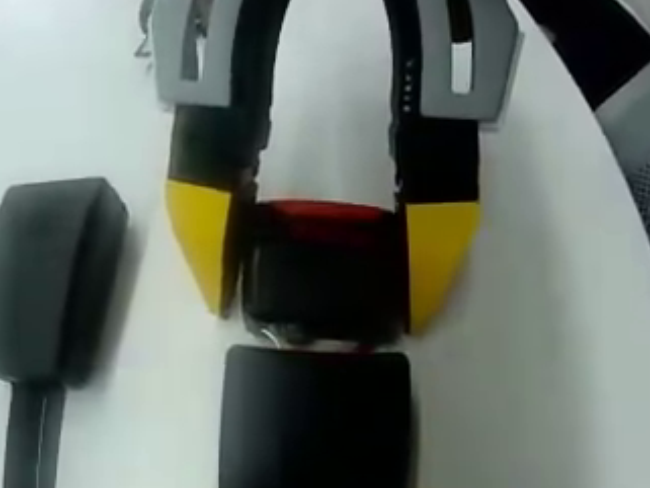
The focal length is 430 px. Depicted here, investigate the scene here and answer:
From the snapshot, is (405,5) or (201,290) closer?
(405,5)

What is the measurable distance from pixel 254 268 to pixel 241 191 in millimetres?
25

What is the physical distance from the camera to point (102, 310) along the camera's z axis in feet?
0.461

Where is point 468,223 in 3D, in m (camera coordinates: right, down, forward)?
(0.041, -0.006, 0.117)

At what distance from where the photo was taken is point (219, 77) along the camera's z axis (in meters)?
0.109

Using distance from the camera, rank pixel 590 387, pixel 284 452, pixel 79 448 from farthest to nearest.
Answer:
pixel 590 387, pixel 79 448, pixel 284 452

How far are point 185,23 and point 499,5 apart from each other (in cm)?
8.3

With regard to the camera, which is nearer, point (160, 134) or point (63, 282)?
point (63, 282)

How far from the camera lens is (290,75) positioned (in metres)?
0.221

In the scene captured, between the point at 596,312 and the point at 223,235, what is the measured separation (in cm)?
15.3

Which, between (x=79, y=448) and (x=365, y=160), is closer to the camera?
(x=79, y=448)

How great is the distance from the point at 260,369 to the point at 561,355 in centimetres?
11.7

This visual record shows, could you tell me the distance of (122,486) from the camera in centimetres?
11.3

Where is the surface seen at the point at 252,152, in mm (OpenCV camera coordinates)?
(-20, -26, 120)

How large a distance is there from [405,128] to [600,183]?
0.509 feet

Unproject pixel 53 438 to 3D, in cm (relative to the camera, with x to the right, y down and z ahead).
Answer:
(-9.5, 6.5, 11.7)

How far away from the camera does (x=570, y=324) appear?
153mm

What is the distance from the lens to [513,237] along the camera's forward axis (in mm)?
173

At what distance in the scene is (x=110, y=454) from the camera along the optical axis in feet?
0.389

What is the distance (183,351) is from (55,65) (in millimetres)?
232

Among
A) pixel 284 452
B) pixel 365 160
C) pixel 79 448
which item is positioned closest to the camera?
pixel 284 452

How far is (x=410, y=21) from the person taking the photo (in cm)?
10.2

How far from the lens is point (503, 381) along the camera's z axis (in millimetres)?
140
